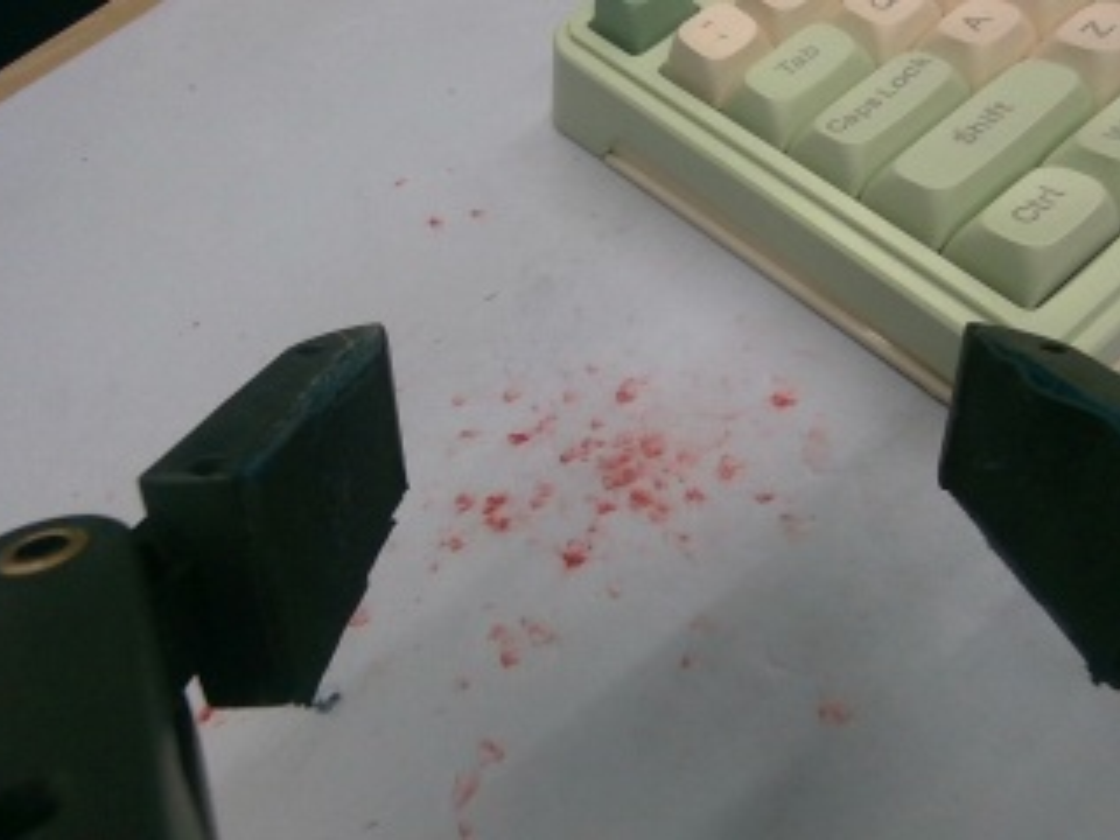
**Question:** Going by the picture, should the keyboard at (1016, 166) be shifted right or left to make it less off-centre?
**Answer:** Left.

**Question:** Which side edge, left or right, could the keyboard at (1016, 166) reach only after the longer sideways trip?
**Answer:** Left.

